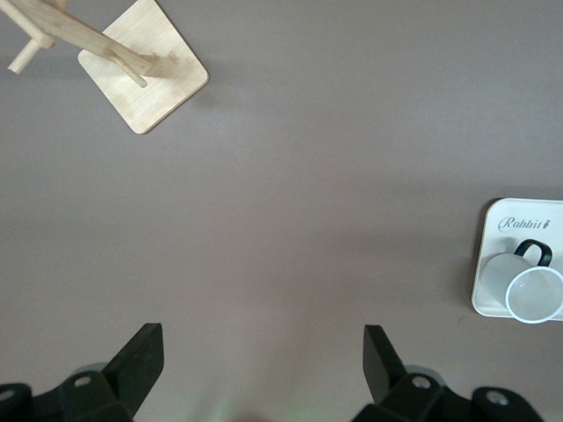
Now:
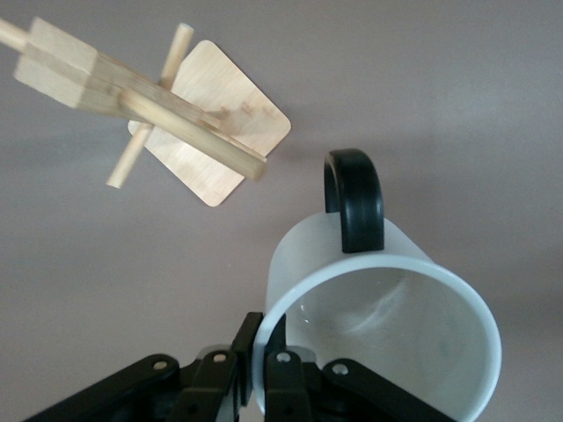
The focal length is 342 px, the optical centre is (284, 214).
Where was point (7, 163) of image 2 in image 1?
out of view
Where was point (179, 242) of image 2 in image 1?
[109, 160]
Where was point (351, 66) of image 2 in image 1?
[264, 34]
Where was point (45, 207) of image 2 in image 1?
[6, 114]
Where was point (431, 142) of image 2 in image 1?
[324, 108]
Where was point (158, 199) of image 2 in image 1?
[97, 121]
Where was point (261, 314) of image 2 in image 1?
on the gripper
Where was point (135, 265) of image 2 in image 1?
[72, 174]
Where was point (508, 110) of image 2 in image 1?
[393, 91]
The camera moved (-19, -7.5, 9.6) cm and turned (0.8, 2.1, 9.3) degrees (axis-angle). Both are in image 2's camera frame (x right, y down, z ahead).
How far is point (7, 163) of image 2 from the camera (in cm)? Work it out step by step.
Match in image 1: out of view, so can't triangulate
Depth ≈ 46.4 cm
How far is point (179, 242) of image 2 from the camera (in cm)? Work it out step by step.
Match in image 1: (109, 160)
Lens distortion: small
With the camera's turn undone = (109, 160) rotated by (-0.8, -2.1, -9.3) degrees = (87, 194)
Parallax in x = 87 - 179 = -92 px
Pixels from centre = 87 - 284 = -197 px
Depth = (focal length · move right - pixels from centre · move ahead) / parallax = (342 · (-19) - (-197) · 9.6) / (-92) = (-6498 - (-1891.2)) / (-92) = -4606.8 / (-92) = 50.1 cm
